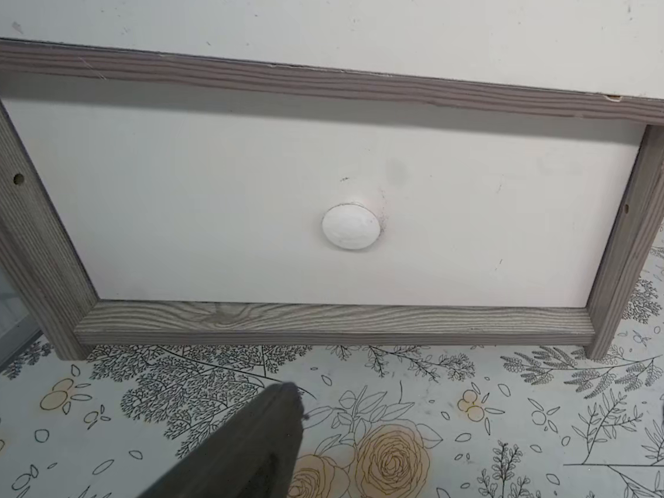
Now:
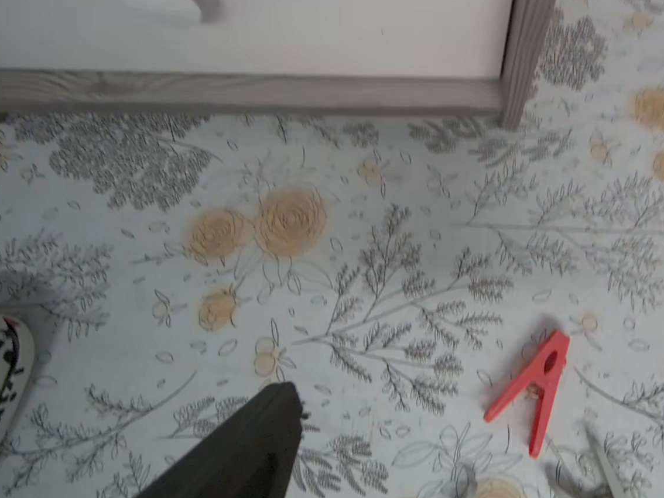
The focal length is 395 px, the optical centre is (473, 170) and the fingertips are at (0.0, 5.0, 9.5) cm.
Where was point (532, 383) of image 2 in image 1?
out of view
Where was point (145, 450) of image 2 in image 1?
out of view
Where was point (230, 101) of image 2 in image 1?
[342, 329]
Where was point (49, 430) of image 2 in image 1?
out of view
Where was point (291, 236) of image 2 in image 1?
[391, 487]
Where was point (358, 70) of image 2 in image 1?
[464, 299]
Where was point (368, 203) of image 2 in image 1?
[473, 442]
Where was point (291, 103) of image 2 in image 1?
[401, 331]
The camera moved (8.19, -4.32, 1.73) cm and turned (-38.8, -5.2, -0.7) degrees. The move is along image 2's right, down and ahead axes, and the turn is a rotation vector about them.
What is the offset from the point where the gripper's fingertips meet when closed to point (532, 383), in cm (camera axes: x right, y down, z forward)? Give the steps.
Same point in image 1: out of view, so can't triangulate
Depth by eye ≈ 20.3 cm
Right of the camera ≈ 3.0 cm
Down from the camera ≈ 10.3 cm
From the fingertips = (right, down, depth) - fingertips = (3.0, 10.3, 20.3) - (0.0, 5.0, 9.5) = (3.0, 5.3, 10.8) cm
Is that point where the fingertips would close? no
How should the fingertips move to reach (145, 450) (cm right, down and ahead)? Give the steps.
Same point in image 1: out of view, so can't triangulate
Depth by eye ≈ 18.6 cm
Right of the camera ≈ -15.5 cm
Down from the camera ≈ 12.4 cm
From the fingertips = (right, down, depth) - fingertips = (-15.5, 12.4, 18.6) - (0.0, 5.0, 9.5) = (-15.5, 7.4, 9.1) cm
Is that point where the fingertips would close? no
